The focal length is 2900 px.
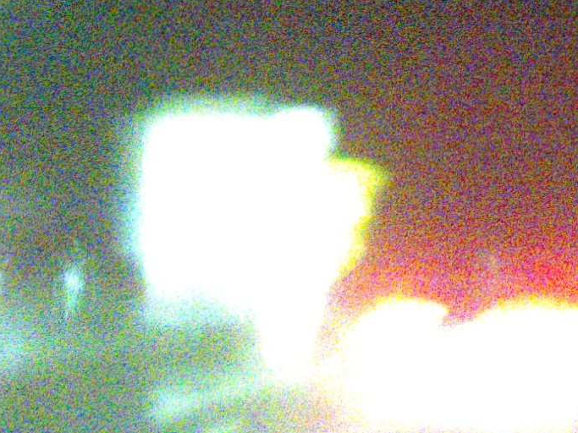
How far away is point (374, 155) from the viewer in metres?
42.2

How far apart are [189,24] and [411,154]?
3.71m

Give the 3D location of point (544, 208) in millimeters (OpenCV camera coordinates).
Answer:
(3709, -119, 41969)

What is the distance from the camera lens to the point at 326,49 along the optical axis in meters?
42.1

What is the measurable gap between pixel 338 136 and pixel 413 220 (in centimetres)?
162

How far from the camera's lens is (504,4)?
41.9m

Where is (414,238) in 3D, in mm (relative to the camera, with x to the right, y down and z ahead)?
(1816, 321, 42110)

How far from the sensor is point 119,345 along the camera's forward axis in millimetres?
42086

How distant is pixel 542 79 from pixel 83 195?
686 centimetres

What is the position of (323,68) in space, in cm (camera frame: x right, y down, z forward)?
(50, -214, 4210)

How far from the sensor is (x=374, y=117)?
4214cm

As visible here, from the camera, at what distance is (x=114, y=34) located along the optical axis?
4196 centimetres

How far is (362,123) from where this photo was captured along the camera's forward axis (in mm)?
42103

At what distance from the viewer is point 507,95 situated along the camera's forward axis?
1653 inches

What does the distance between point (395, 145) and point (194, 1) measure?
11.7 ft

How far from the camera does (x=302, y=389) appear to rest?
4214cm

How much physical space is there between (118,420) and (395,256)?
15.3ft

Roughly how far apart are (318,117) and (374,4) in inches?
71.1
